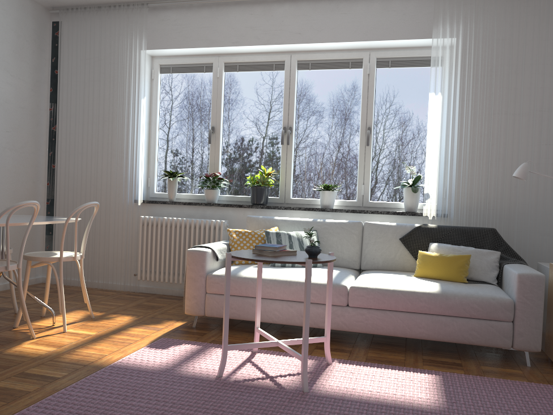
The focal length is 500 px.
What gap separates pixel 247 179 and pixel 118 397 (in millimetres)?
2743

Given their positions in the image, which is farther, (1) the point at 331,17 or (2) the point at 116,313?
(1) the point at 331,17

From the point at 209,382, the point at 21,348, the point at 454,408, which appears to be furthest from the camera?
the point at 21,348

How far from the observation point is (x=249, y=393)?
252cm

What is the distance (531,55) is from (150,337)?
3.68 metres

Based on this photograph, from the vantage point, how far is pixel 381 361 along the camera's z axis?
10.3ft

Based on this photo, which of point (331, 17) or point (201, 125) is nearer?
point (331, 17)

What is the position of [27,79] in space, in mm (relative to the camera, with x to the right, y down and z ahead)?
(-2518, -1292, 5122)

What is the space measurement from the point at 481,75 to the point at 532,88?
41 cm

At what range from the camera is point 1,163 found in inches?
191

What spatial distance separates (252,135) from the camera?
507 centimetres

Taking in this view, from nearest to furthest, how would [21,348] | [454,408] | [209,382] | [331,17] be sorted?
1. [454,408]
2. [209,382]
3. [21,348]
4. [331,17]

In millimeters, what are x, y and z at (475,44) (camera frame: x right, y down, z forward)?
(1667, -1367, 4219)

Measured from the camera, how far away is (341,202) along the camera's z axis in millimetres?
4788

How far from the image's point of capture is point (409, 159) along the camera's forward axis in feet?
15.3

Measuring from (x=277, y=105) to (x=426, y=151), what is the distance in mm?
1538

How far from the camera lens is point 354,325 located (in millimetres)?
3402

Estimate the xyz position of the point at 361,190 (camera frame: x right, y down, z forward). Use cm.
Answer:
(80, -16, 474)

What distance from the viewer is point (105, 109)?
512 cm

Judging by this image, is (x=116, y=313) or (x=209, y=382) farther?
(x=116, y=313)

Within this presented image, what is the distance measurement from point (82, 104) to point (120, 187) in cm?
98

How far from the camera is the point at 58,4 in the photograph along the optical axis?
5229mm

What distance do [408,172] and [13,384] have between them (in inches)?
136
